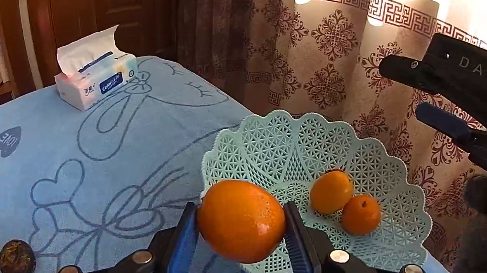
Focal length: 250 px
The orange at (239, 218) and the basket differ in depth, and the closer of them is the orange.
